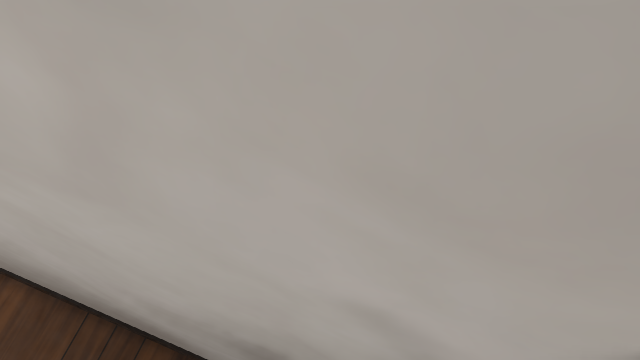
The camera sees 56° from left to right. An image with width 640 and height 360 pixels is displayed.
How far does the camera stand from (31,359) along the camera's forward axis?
6.621ft

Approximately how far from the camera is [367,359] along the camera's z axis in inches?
36.61

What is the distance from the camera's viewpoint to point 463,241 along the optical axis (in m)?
0.425

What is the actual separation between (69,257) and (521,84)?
1145 millimetres

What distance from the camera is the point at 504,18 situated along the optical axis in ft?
0.770

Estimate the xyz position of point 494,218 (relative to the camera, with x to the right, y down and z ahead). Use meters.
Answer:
(0.109, 0.024, 0.378)

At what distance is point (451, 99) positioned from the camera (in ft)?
0.956

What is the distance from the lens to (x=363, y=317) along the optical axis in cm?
71.8

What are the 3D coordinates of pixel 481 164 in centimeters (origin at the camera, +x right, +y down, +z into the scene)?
(8.8, -0.8, 33.1)

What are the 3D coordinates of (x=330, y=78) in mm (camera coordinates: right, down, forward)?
(5, -53, 316)

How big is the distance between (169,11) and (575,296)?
0.333 meters

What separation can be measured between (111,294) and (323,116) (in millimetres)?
1278

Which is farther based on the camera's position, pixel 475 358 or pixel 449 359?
pixel 449 359

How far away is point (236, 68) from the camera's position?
0.344 m

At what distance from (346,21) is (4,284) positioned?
2.186 metres

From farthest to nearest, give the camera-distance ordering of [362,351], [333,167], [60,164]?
1. [362,351]
2. [60,164]
3. [333,167]

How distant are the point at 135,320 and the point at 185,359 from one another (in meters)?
0.344

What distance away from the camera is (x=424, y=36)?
0.856 feet

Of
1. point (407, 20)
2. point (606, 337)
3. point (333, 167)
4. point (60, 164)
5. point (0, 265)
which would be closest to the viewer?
point (407, 20)

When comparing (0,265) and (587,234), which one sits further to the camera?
(0,265)

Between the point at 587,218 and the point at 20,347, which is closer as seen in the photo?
the point at 587,218

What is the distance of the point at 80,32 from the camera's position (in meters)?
0.379

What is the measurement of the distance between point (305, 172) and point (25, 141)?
36.3 cm
